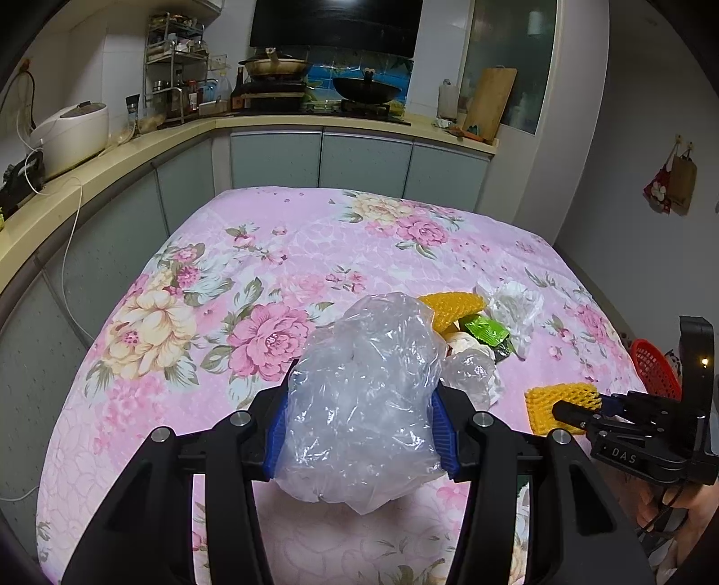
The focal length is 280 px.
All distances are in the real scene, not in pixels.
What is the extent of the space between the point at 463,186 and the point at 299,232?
1.037m

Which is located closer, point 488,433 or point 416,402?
point 488,433

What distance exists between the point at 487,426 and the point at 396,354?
43mm

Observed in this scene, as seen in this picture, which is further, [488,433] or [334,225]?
[334,225]

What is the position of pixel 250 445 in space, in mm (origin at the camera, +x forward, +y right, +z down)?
(67, -31, 42)

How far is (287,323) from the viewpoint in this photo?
23.2cm

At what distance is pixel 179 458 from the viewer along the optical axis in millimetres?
58

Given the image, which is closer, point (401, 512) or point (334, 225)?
point (401, 512)

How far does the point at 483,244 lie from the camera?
391 mm

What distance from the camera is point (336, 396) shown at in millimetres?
88

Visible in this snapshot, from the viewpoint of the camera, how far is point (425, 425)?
0.295 ft

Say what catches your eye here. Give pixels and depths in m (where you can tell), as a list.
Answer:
- net [551,398]
- kitchen counter [135,149]
- pink floral tablecloth [252,252]: 0.296 m
- rice cooker [72,135]
- crumpled clear plastic bag [360,360]

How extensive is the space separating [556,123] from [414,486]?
115.8cm

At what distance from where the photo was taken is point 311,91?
46.55 inches

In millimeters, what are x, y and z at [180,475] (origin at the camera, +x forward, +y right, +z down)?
(55, -51, 51)

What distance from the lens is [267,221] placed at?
0.346 metres

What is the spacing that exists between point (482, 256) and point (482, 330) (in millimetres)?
187

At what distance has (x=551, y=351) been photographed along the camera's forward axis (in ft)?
0.799
